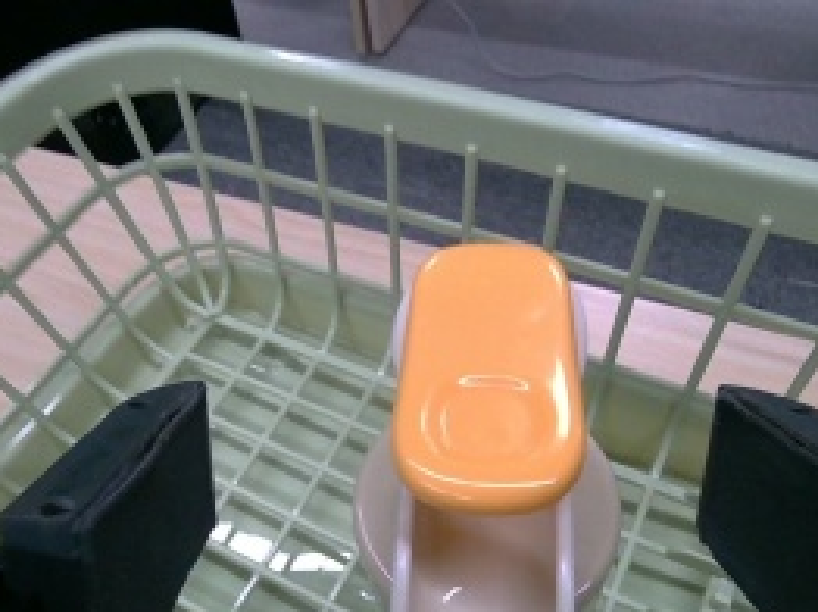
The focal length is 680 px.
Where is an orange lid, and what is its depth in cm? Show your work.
Location: (488, 376)
Opposite edges: (401, 379), (579, 379)
Span in pixels = 579 − 401 = 178 px
True span ≈ 2.4 cm
Distance = focal length × true span / span in pixels = 680 × 2.4 / 178 = 9.2 cm
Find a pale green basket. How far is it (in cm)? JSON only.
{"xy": [672, 160], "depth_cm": 18.7}
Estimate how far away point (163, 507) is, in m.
0.08
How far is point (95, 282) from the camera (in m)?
0.28
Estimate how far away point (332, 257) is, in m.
0.28
